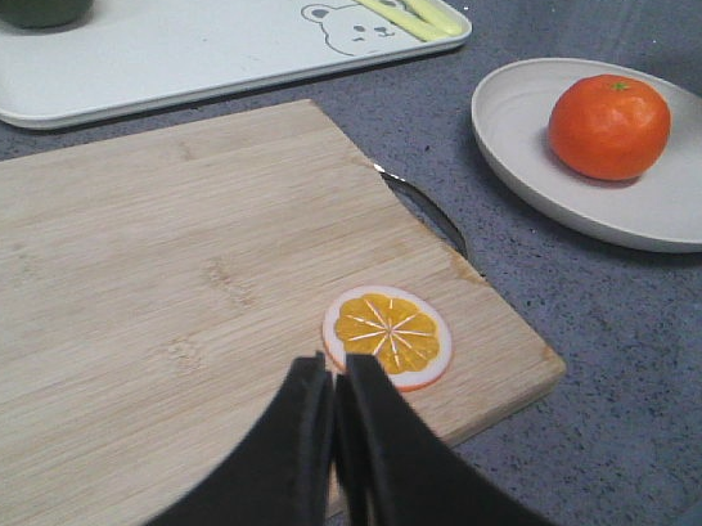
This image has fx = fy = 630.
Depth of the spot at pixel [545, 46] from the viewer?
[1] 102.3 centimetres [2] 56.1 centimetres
2
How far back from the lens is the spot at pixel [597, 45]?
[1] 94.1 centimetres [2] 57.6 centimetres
2
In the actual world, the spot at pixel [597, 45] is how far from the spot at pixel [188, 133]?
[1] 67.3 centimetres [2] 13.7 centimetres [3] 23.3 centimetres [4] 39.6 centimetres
4
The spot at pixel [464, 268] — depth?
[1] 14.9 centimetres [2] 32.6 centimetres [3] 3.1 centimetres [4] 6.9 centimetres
2
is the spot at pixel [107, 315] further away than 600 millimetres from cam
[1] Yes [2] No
2
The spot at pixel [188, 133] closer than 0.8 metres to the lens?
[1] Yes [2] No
1
